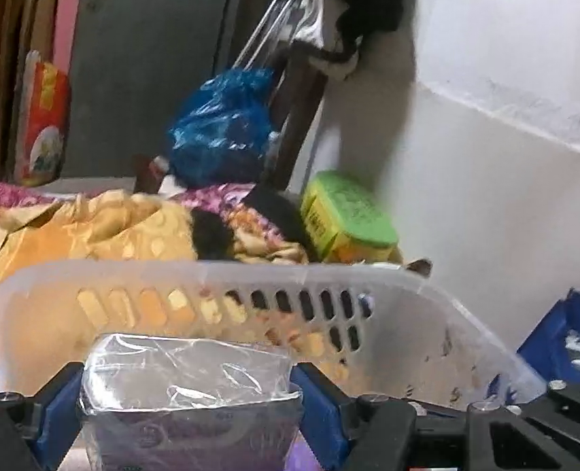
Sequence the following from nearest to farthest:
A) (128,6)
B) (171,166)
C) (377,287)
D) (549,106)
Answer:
(377,287) → (549,106) → (171,166) → (128,6)

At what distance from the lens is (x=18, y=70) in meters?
2.04

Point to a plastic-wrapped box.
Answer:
(193, 413)

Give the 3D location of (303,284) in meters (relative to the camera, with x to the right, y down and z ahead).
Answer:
(0.008, 0.029, 0.305)

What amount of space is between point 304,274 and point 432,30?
3.438 ft

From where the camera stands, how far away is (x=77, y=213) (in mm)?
1078

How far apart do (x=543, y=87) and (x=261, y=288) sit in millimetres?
837

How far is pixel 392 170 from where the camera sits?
1.28m

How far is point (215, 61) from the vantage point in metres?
2.59

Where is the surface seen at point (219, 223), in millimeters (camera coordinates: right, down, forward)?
(-162, -28, 1159)

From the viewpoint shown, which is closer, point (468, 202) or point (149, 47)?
point (468, 202)

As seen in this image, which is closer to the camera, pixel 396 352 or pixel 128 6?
pixel 396 352

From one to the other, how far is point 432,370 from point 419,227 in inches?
34.45

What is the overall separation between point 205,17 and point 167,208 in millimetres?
1697

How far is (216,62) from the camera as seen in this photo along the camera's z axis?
2.59m

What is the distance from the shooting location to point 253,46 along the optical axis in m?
1.81

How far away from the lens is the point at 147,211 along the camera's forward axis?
1117mm

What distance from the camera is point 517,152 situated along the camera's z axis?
0.93 meters
